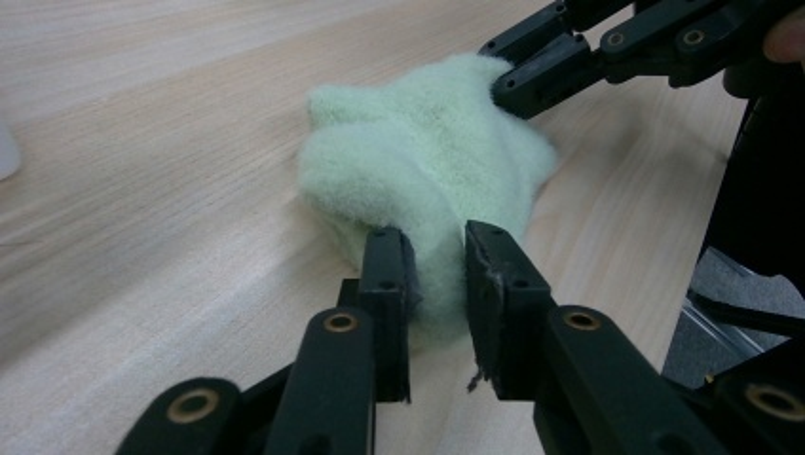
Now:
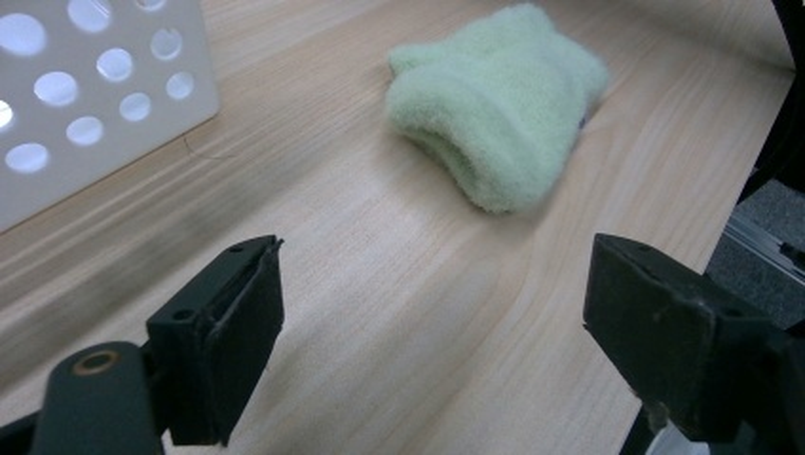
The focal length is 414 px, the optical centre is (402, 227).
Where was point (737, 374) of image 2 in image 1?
on the gripper
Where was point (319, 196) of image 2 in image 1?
[163, 311]
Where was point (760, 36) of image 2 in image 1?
[697, 116]
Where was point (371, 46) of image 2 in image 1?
[277, 88]
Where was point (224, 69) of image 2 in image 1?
[51, 101]
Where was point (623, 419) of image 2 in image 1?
out of view
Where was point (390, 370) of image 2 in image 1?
out of view
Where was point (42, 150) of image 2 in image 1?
out of view
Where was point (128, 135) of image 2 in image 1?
out of view
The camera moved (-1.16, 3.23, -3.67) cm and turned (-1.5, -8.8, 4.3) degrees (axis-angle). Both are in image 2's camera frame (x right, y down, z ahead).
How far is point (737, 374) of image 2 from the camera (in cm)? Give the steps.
In image 1: it moves with the camera, so can't triangulate
Depth by eye ≈ 6.2 cm
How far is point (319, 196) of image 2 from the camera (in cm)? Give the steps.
In image 1: (163, 311)
Lens distortion: small
With the camera's turn undone = (163, 311) rotated by (1.5, 8.8, -4.3) degrees = (248, 308)
Parallax in y = 308 - 196 = 112 px
Pixels from centre = 308 - 227 = 81 px
Depth = (focal length * move down - pixels from centre * move ahead) / parallax = (414 * 3.23 - 81 * (-3.67)) / 112 = (1337.22 - (-297.27)) / 112 = 1634.49 / 112 = 14.6 cm
